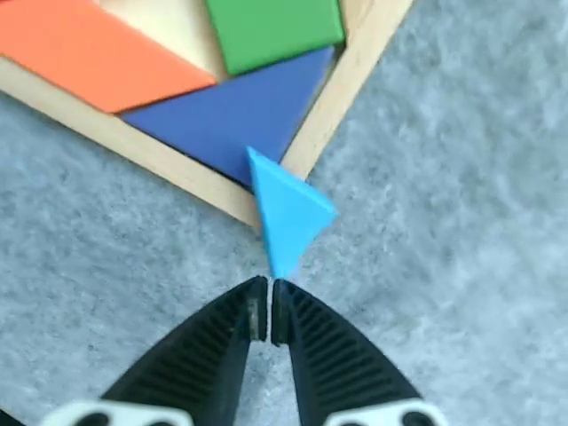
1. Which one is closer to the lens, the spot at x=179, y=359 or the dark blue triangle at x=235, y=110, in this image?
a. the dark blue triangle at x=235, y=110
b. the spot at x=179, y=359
b
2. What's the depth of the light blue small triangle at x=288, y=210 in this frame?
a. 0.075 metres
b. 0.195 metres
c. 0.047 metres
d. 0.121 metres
d
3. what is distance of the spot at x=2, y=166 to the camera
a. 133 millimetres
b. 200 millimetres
a
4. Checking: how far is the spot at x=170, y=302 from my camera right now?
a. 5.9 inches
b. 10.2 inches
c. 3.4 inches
a
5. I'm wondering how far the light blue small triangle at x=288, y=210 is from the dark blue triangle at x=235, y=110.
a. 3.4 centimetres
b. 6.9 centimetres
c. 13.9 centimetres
a
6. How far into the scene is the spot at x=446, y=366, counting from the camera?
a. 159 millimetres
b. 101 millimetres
a
